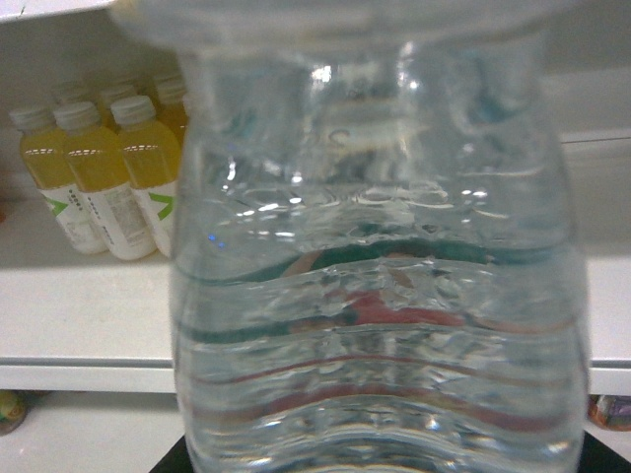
Question: Let's figure out how wide the cap @ (130, 110) is. A rough figure will do. Tell me briefly.
Answer: To grasp the cap @ (130, 110), the gripper must open about 0.04 m.

Question: What's the camera's distance to the cap @ (130, 110)? A rough figure will do. Tell me briefly.
Answer: The cap @ (130, 110) sits 0.39 m from the camera.

